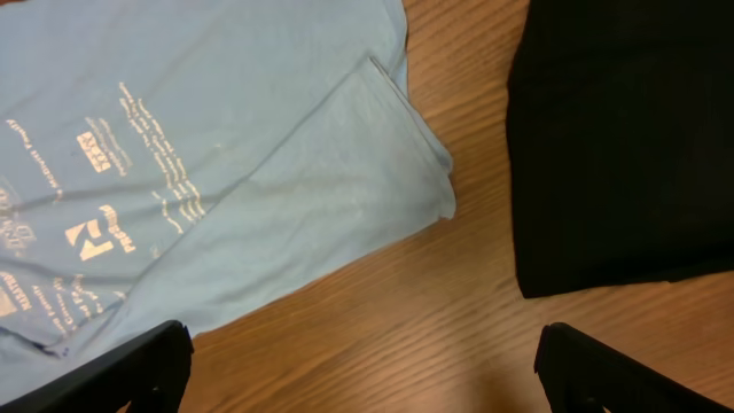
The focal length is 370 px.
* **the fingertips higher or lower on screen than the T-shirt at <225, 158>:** lower
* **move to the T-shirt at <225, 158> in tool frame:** 13.2 cm to the left, 3.5 cm down and 26.4 cm forward
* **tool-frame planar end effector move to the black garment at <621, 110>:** 20.4 cm to the right and 1.8 cm up
